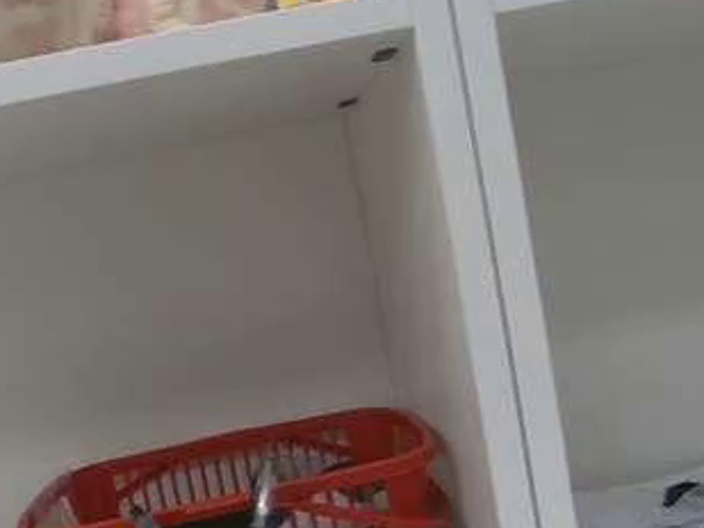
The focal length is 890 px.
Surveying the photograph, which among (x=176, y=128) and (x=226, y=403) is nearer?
(x=176, y=128)

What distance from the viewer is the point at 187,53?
15.90 inches

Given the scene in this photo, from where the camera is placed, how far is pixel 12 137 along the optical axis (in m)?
0.468

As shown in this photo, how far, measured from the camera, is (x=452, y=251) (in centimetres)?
42.6

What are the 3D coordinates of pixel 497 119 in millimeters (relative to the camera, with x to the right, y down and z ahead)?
(66, -65, 425)

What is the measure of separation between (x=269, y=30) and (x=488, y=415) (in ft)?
0.668

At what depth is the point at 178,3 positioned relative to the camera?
0.445 metres

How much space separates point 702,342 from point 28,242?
507 mm

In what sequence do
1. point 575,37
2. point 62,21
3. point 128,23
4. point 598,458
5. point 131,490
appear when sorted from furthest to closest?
point 598,458
point 131,490
point 575,37
point 128,23
point 62,21

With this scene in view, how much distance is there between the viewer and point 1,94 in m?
0.392

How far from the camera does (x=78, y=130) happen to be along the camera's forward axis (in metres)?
0.494

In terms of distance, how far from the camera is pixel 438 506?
51.8cm

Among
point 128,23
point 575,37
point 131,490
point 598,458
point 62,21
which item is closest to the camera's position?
point 62,21

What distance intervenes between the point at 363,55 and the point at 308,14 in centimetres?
5.4

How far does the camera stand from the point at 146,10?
45.2 centimetres

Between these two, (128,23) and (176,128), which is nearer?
(128,23)

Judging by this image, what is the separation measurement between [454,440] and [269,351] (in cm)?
19.6

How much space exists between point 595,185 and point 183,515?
1.319 ft

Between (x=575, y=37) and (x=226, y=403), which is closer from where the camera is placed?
(x=575, y=37)

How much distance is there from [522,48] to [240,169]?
0.216 meters

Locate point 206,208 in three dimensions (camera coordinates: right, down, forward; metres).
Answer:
(-0.105, -0.039, 0.640)

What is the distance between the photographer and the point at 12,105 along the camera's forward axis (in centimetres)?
39.8

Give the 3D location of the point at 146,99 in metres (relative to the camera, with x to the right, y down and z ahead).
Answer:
(-0.103, -0.082, 0.452)
